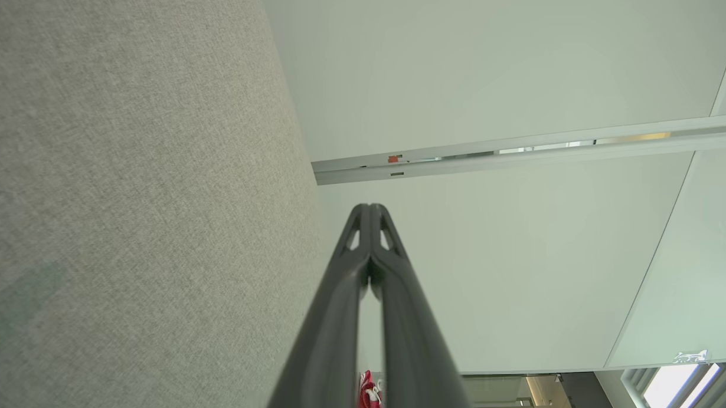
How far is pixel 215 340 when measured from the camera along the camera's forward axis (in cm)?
20.6

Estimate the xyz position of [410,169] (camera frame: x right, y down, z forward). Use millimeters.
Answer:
(128, -94, 776)

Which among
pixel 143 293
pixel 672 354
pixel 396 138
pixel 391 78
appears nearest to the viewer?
pixel 143 293

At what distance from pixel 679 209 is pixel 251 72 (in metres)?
1.132

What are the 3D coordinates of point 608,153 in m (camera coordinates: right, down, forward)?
(0.621, -0.128, 0.712)

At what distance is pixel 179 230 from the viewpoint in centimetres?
18.2

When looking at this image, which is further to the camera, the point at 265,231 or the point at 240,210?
the point at 265,231

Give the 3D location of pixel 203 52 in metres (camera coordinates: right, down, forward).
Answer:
(-0.123, -0.117, 0.215)

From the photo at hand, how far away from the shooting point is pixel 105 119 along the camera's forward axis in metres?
0.140

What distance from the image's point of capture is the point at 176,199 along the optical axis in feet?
0.592

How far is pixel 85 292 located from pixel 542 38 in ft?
2.585

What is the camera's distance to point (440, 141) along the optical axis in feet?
2.388

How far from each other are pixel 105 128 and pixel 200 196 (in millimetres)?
71

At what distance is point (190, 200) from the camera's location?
191 millimetres

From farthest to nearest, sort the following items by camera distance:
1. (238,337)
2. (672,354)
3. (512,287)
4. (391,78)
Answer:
(672,354) > (512,287) > (391,78) > (238,337)

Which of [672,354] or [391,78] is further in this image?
[672,354]

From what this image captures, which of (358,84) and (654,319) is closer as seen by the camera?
(358,84)

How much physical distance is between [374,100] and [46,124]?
0.634m

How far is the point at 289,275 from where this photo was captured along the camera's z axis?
0.323 meters

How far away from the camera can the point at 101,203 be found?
0.137m

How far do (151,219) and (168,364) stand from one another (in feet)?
0.289

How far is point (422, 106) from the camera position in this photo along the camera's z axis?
686 mm

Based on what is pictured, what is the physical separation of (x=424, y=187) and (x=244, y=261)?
2.063 feet
